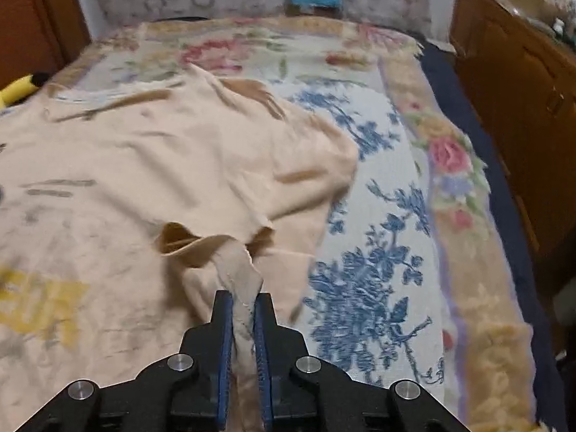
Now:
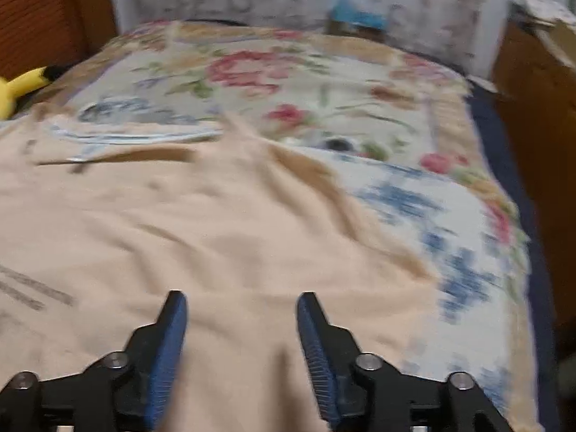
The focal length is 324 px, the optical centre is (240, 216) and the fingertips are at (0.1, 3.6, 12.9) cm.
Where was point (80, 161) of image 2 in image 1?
[88, 111]
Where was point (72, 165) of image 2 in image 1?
[81, 116]
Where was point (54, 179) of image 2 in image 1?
[68, 126]
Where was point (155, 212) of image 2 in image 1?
[147, 127]
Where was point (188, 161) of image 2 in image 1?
[167, 97]
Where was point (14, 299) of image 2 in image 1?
[47, 197]
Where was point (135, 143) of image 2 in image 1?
[127, 94]
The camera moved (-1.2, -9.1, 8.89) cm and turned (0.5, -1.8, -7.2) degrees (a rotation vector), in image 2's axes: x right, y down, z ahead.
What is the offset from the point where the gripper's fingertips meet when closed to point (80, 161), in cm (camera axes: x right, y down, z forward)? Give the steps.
Match in image 1: (88, 111)
Lens distortion: too large to triangulate
Depth ≈ 25.1 cm
Right of the camera ≈ -13.8 cm
Down from the camera ≈ -4.7 cm
From the fingertips = (right, down, depth) − fingertips = (-13.8, -4.7, 25.1) − (0.1, 3.6, 12.9) = (-13.9, -8.3, 12.2) cm
Between the fingers? no
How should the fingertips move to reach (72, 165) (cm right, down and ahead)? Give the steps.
Match in image 1: (81, 116)
Lens distortion: too large to triangulate
Depth ≈ 25.1 cm
Right of the camera ≈ -14.6 cm
Down from the camera ≈ -4.4 cm
From the fingertips = (right, down, depth) − fingertips = (-14.6, -4.4, 25.1) − (0.1, 3.6, 12.9) = (-14.7, -8.0, 12.2) cm
Between the fingers? no
